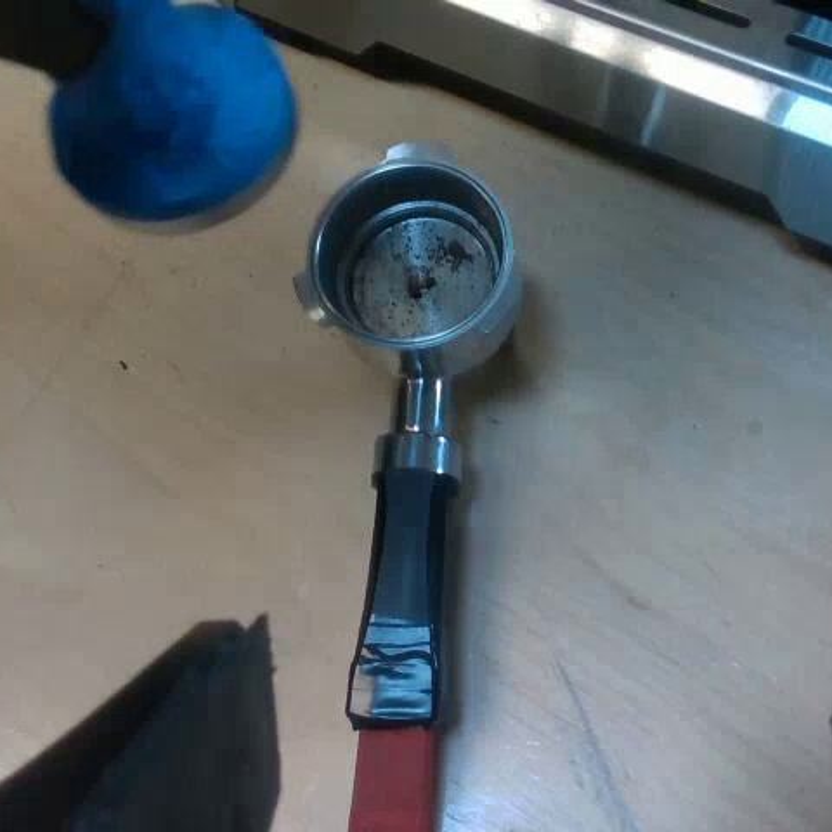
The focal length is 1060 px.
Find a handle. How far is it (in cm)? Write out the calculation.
Pixel: (396, 668)
Endpoints: (391, 724), (412, 469)
Size in the image = √((412 - 391)² + (724 - 469)²) = 256 px
Actual size ≈ 7.0 cm
Distance from the camera = focal length · actual size / size in the image = 1060 · 7.0 / 256 = 29.0 cm
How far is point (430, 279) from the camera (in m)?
0.317
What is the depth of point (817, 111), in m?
0.319
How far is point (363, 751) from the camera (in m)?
0.288
